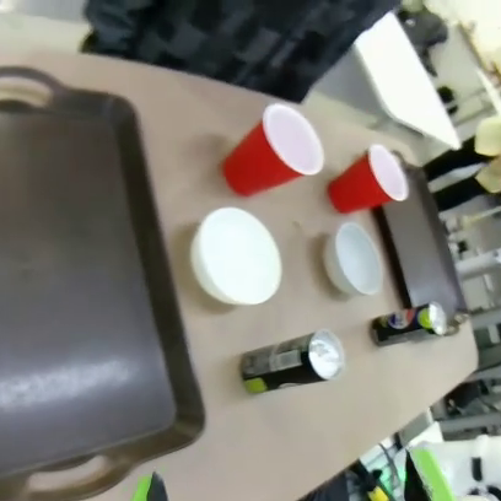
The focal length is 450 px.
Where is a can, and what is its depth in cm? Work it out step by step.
Position in the image: (307, 359)
Edges: (286, 341), (299, 385)
Size in pixels = √((299 - 286)² + (385 - 341)²) = 46 px
True size ≈ 4.7 cm
Depth = focal length × true size / size in pixels = 450 × 4.7 / 46 = 46.0 cm
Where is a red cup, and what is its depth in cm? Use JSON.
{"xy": [280, 150], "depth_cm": 47.5}
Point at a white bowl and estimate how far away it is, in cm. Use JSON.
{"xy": [351, 257], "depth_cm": 66.2}
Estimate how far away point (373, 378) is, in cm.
67.2
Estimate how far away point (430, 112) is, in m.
1.229
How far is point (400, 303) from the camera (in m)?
0.776
